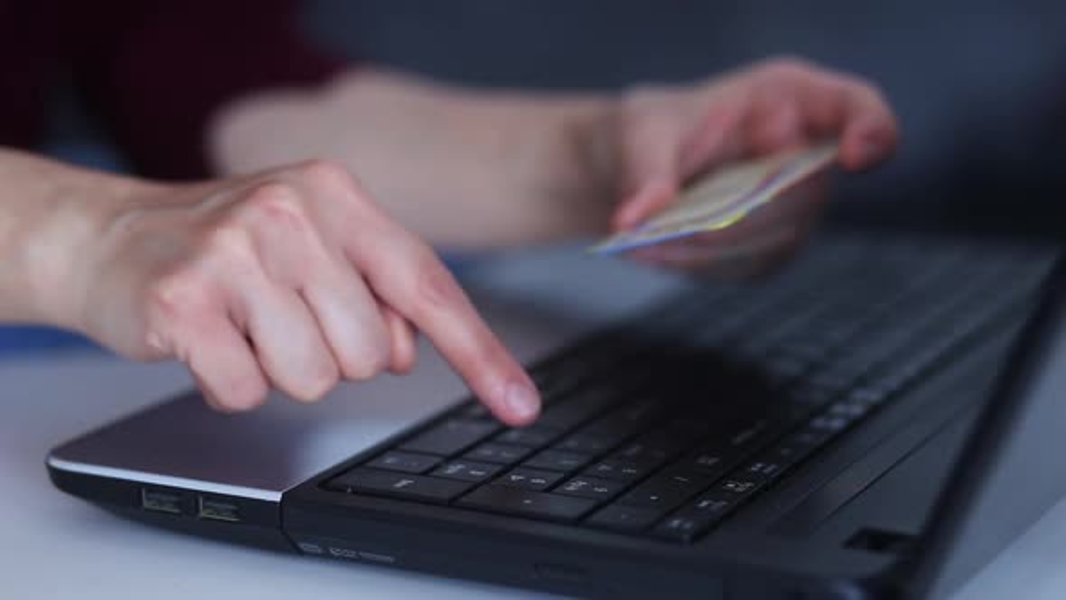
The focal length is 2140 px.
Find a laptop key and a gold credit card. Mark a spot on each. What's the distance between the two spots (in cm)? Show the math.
Laptop key: at (400, 485), depth: about 51.6 cm
Gold credit card: at (723, 197), depth: about 61.1 cm
Gap in the image plane: about 11.3 cm
Depth gap = 61.1 - 51.6 = 9.5 cm
Total distance = sqrt(gap in the image plane^2 + depth gap^2) = sqrt(11.3^2 + 9.5^2) = 14.8 cm
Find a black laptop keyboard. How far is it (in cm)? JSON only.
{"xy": [712, 394], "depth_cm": 59.3}
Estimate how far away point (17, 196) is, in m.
0.573
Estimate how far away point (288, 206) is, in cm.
53.6
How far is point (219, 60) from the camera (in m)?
0.865
